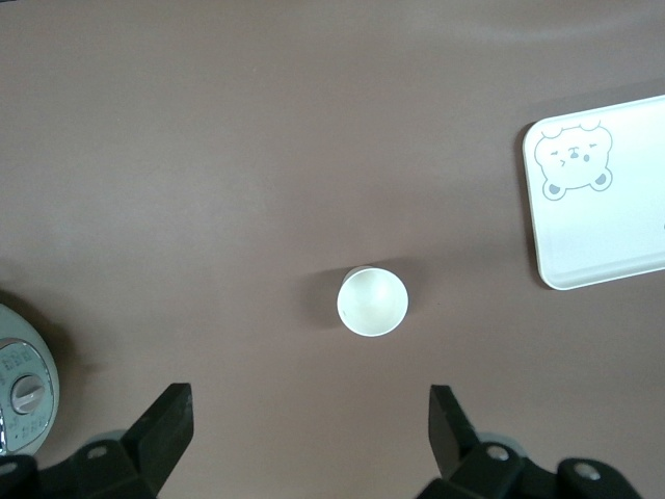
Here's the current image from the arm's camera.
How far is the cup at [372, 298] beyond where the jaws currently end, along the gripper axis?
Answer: 35.7 cm along the approach axis.
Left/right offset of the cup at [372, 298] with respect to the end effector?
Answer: 5.7 cm right to line up with the cup at [372, 298].
